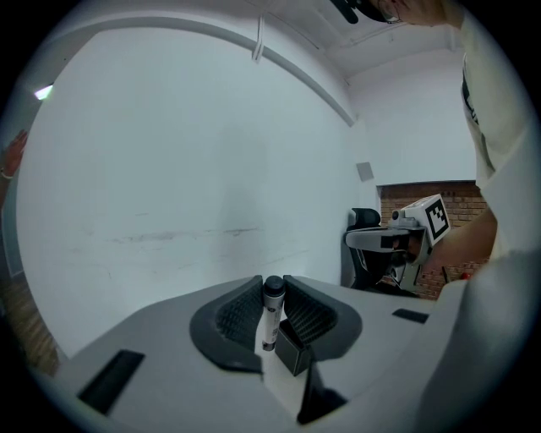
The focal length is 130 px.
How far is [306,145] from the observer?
2.174 feet

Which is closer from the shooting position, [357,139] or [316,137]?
[316,137]

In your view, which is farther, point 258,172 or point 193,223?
point 258,172

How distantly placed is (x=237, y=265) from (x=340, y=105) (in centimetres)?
149.0

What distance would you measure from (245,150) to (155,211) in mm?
373

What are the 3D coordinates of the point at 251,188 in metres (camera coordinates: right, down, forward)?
(-0.073, -0.101, 0.474)

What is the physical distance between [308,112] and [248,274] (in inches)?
39.40

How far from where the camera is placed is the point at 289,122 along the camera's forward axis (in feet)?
1.926

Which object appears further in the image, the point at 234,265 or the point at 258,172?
the point at 258,172

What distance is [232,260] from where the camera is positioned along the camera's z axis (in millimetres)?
434

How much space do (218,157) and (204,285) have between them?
439 millimetres

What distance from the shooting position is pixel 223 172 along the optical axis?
411mm

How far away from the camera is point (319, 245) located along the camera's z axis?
0.738 metres

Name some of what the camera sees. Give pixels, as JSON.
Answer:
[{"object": "black cap", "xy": [274, 285]}, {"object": "black square pen holder", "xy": [293, 354]}]

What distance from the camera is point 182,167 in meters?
0.332

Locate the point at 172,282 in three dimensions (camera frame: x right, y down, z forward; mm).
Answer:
(-309, 215, 315)

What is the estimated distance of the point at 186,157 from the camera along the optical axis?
1.104 feet

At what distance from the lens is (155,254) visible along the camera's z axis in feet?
0.959
